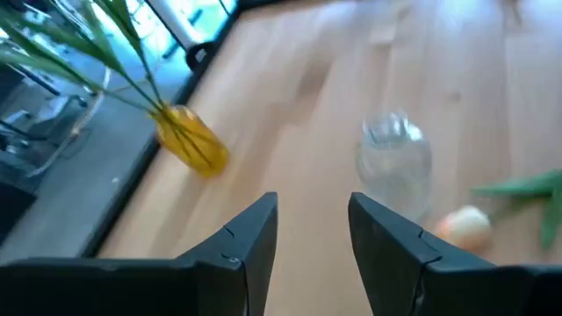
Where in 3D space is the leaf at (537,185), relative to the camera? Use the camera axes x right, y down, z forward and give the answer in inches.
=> (9.8, 0.9, 10.9)
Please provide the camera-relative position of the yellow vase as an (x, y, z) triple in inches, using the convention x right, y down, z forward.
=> (-5.2, -1.4, 15.3)
